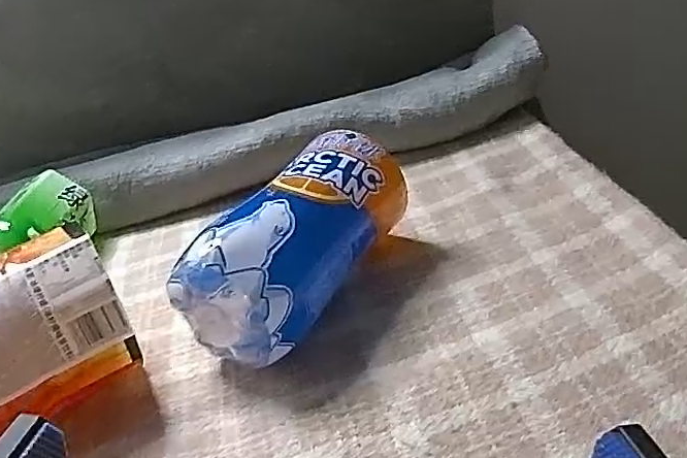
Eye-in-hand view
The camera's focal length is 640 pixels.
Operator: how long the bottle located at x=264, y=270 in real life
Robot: 0.13 metres
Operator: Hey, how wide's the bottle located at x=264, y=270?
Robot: 0.06 metres
